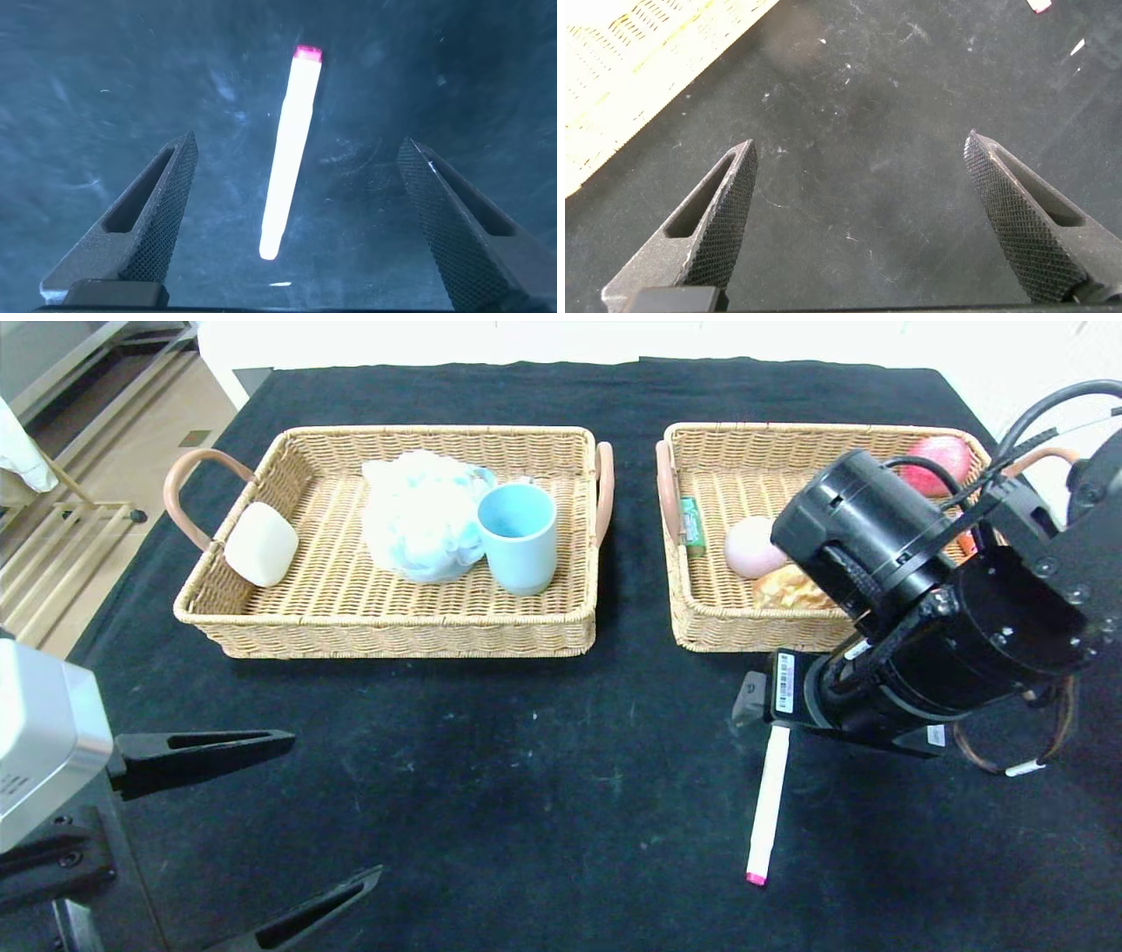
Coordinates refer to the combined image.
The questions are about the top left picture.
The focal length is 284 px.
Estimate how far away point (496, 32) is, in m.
0.135
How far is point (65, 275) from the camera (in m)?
0.067
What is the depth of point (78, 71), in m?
0.155
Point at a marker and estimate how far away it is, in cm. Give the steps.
Location: (289, 149)
Opposite edges: (274, 149), (302, 155)
Span in pixels = √((302 - 274)² + (155 - 149)²) = 29 px
Actual span ≈ 1.7 cm
Depth = focal length × actual span / span in pixels = 284 × 1.7 / 29 = 16.6 cm
